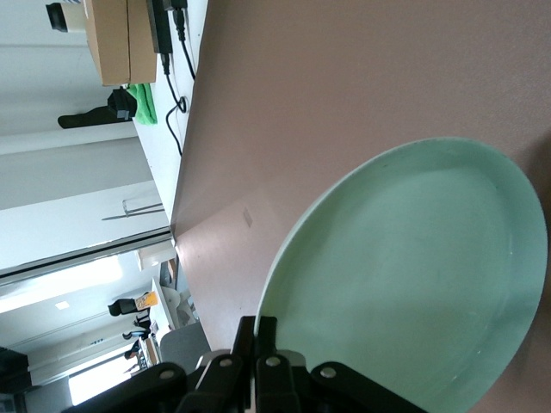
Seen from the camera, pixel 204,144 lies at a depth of 65 centimeters.
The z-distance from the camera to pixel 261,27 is 38 centimeters.
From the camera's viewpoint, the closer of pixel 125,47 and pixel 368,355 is pixel 368,355.
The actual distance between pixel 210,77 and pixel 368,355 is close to 50 centimeters.
